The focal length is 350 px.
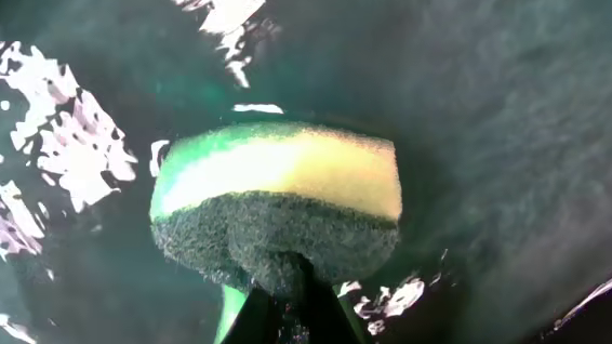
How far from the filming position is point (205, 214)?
7.9 cm

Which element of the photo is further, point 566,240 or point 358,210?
point 566,240

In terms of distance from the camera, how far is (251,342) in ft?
0.200

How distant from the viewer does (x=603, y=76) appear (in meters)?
0.091

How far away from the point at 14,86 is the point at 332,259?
9.4cm

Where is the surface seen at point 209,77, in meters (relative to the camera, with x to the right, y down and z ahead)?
(-0.025, -0.025, 0.090)

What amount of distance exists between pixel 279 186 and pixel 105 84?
5.5cm

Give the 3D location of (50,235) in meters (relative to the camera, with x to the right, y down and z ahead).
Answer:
(-0.075, 0.019, 0.100)

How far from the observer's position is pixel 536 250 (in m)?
0.104

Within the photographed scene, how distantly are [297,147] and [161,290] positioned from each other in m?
0.065

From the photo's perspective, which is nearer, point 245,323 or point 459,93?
point 245,323

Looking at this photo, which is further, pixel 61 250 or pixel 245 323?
pixel 61 250

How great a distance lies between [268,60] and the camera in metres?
0.089

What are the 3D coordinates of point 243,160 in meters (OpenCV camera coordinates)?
(-0.014, -0.003, 0.078)

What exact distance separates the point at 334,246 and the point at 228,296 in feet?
0.137

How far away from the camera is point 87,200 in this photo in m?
0.098

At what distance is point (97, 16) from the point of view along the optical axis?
0.281 ft

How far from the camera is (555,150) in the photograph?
3.78 inches

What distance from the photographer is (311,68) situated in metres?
0.090

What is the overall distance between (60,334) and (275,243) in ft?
0.284

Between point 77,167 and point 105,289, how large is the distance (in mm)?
39
